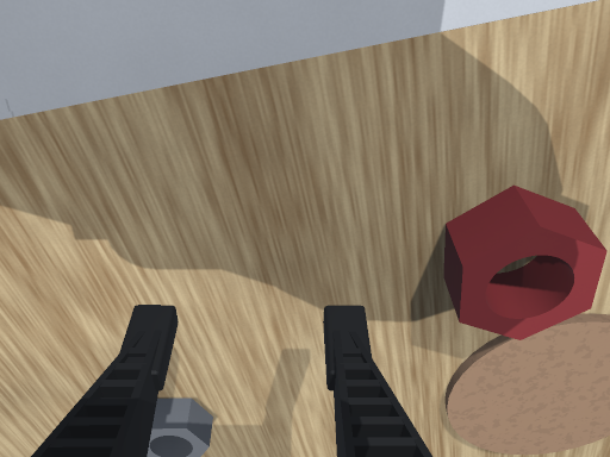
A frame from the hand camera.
Q1. Give the depth of the coaster at (536, 389) relative to the camera. Answer in centimeters. Answer in JSON.
A1. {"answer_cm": 20.6}

Q2. Compute the depth of the nut at (182, 424) in camera coordinates. Answer in centimeters. Answer in JSON.
A2. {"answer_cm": 20.0}

Q3. In this picture, how far from the camera is pixel (310, 67) (centimeters)? Answer in JSON.
A3. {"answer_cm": 13.1}

Q4. Pixel (230, 135) — depth (centimeters)? Answer in JSON.
A4. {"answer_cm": 14.2}

Q5. Out of pixel (212, 451) and pixel (543, 27), which is closer in? Answer in JSON.
A5. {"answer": "pixel (543, 27)"}

Q6. Camera distance of pixel (248, 270) (centimeters)? Answer in JSON.
A6. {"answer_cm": 17.1}

Q7. Checking: how far is pixel (437, 313) from my camera right now (centimeters)? Answer in JSON.
A7. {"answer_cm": 18.5}

